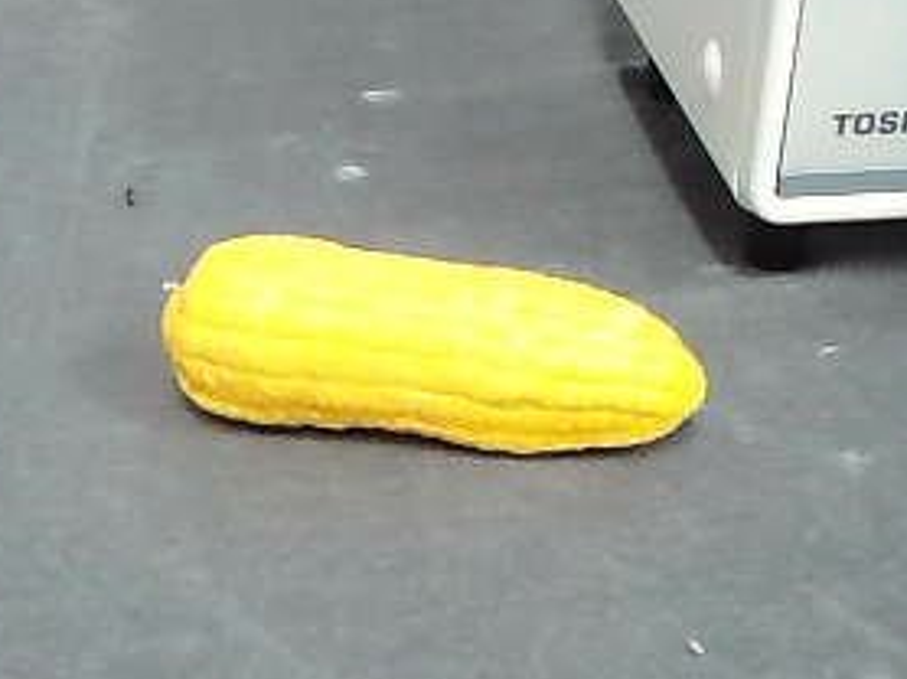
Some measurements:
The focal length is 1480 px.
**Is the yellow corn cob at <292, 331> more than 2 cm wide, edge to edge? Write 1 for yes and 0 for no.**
1

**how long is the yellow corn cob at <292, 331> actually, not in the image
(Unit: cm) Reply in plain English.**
It's 13.4 cm long.

